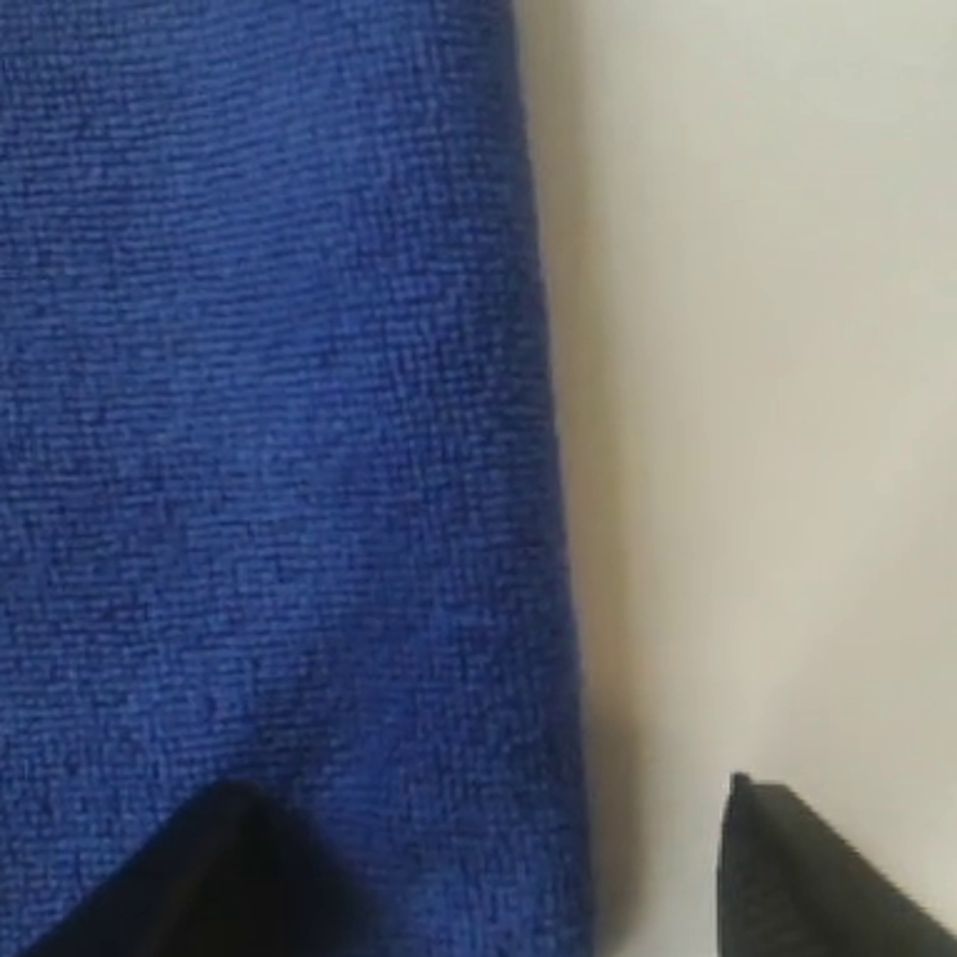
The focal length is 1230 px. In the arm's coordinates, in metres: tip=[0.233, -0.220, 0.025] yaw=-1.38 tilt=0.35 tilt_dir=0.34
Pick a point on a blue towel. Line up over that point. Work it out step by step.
Blue towel: at (121, 448)
Where the gripper would land: (492, 872)
Error right in the picture: about -0.036 m
Error up in the picture: about 0.042 m
Picture right, in the arm's axes = (cos(yaw), sin(yaw)) = (cos(-1.38), sin(-1.38)) = (0.190, -0.982)
Picture up, in the arm's axes = (-sin(yaw), cos(yaw)) = (0.982, 0.190)
Move = error right * picture right + error up * picture up = -0.036 * (0.190, -0.982) + 0.042 * (0.982, 0.190) = (0.034, 0.043) m
Target = tip + move = (0.233, -0.220) + (0.034, 0.043) = (0.267, -0.177) m
Distance to move = sqrt(0.034^2 + 0.043^2) = 0.055 m
Lined up before moving (within 0.02 m)? 0.055 >= 0.02, so no
